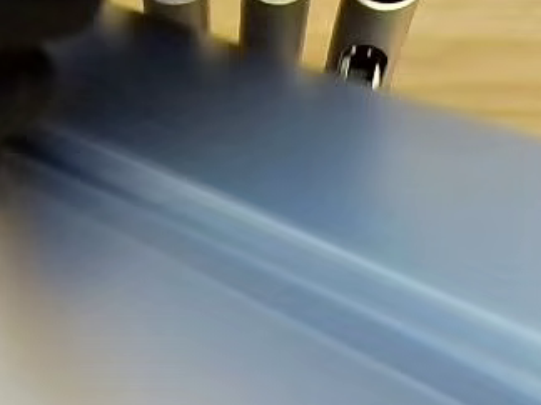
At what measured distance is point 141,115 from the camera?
8.6cm

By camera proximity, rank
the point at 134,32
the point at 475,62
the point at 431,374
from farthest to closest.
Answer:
the point at 475,62, the point at 134,32, the point at 431,374

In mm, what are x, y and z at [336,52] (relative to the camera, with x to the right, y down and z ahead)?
(15, -36, 130)

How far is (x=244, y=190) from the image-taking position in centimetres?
8.1

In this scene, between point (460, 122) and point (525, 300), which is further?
point (460, 122)

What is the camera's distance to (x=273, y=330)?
0.268ft

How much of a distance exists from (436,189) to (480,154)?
0.014 meters

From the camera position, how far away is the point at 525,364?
2.99 inches

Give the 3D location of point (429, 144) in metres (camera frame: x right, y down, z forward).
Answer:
(0.027, -0.010, 0.099)

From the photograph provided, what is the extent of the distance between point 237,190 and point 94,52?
0.040 meters

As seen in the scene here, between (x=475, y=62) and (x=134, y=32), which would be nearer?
(x=134, y=32)

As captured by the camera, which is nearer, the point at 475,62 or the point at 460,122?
the point at 460,122

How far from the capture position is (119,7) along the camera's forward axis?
0.355ft

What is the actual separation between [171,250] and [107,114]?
2.6cm

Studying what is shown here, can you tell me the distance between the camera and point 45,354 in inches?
4.25

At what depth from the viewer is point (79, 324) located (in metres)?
0.099

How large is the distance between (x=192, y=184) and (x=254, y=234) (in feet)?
0.039

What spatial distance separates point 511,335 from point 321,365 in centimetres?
2.5

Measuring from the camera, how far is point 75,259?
0.088 meters

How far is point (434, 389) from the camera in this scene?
79 mm

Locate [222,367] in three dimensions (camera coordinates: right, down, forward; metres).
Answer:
(-0.008, 0.028, 0.089)

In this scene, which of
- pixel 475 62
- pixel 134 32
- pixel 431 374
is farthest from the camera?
pixel 475 62

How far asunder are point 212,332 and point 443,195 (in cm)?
4.2
